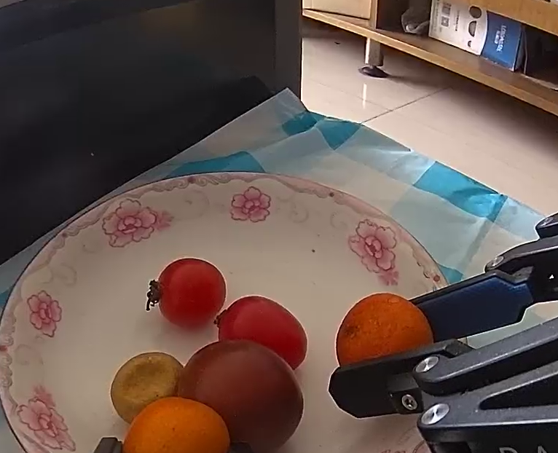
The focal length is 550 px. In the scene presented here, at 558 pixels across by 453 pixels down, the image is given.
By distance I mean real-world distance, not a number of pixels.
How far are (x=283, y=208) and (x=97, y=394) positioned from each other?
0.418 ft

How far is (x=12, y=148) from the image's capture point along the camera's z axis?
0.790 feet

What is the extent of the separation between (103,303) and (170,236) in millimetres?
49

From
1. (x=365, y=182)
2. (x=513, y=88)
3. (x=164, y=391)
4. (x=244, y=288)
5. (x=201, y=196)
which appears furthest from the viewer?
(x=513, y=88)

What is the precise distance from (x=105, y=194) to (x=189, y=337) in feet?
0.38

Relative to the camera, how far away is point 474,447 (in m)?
0.10

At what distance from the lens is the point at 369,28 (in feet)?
4.06

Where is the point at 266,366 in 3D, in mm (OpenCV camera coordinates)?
(-3, 45, 172)

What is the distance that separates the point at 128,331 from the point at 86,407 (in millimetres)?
41

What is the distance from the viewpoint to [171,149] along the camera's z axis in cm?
32.5

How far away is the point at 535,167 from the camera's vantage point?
3.318ft

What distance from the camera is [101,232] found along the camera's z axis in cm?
24.5

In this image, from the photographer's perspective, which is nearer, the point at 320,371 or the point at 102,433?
the point at 102,433

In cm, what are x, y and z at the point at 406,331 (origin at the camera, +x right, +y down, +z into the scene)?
(4.3, 3.3, 17.5)

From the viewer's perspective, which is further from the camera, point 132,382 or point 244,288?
point 244,288

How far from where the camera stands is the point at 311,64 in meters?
1.38

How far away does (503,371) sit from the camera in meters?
0.12
